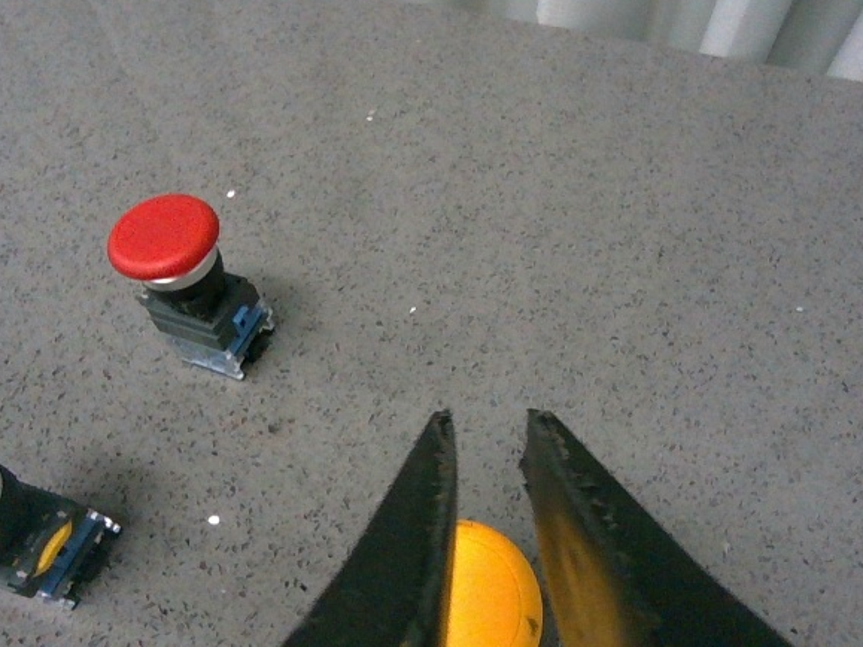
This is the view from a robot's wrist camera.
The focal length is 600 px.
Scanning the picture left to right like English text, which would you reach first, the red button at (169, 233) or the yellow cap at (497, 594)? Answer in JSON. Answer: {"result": "the red button"}
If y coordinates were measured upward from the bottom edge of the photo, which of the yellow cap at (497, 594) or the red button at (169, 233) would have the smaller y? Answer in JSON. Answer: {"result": "the yellow cap"}
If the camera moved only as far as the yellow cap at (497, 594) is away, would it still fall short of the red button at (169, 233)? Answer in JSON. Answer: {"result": "yes"}
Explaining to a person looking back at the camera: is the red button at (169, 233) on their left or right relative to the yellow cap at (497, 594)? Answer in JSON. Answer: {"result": "right"}
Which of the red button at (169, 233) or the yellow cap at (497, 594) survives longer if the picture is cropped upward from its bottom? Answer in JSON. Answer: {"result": "the red button"}
